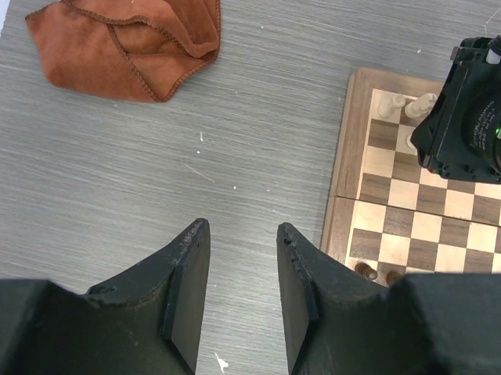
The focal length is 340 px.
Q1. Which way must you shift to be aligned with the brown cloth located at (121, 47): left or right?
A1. left

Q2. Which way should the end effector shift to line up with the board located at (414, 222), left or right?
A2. right

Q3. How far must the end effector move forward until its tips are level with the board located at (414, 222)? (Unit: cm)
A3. 11.8

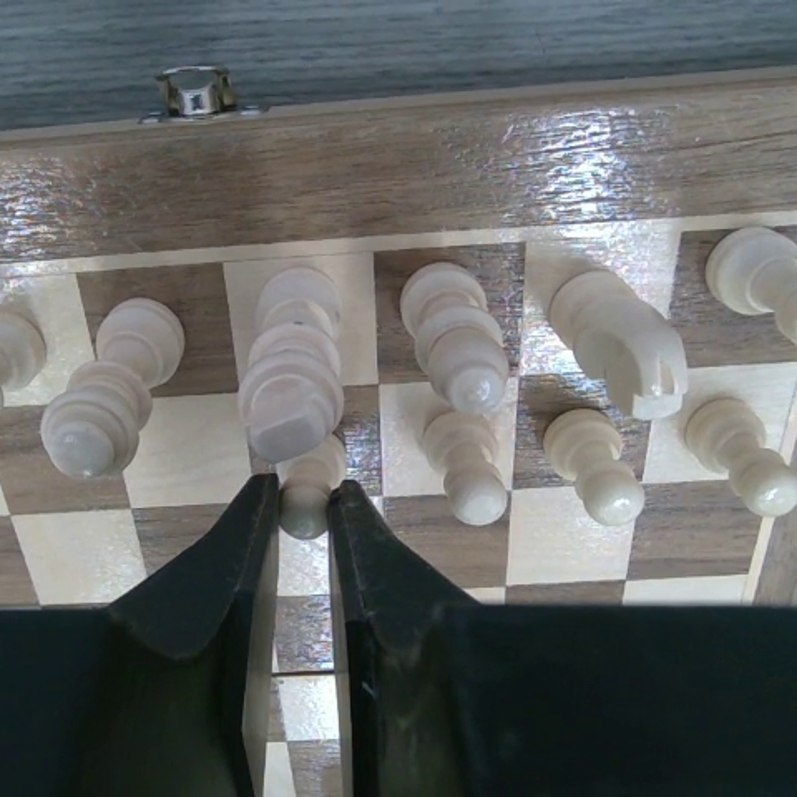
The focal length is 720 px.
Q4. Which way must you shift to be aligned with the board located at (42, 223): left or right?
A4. left

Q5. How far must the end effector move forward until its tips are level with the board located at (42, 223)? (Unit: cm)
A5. 3.8

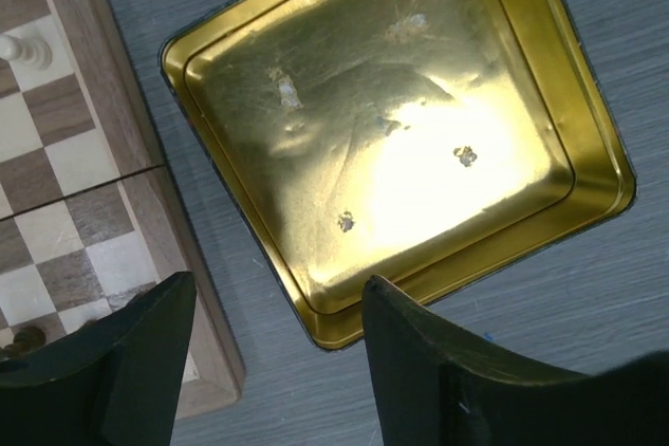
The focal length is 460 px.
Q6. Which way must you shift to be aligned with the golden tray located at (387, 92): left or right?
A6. right

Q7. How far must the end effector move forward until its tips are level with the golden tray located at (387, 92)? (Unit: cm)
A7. 13.7

